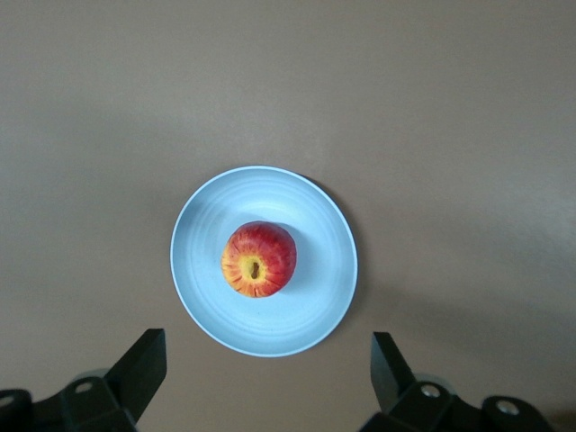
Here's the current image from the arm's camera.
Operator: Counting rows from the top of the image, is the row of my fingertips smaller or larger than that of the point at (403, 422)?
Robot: Smaller.
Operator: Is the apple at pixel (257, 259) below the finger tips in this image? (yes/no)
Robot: No.
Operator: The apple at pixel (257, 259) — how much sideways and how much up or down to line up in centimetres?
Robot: Left 2.0 centimeters, up 1.3 centimeters.
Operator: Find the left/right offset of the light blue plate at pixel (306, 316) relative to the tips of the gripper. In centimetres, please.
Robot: Right 2.6 centimeters.
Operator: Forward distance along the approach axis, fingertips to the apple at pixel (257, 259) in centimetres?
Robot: 15.1 centimeters.
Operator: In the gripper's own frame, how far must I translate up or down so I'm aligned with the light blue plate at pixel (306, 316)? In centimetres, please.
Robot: Down 5.6 centimeters.
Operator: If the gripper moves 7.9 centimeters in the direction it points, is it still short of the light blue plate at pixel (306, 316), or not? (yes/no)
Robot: Yes.
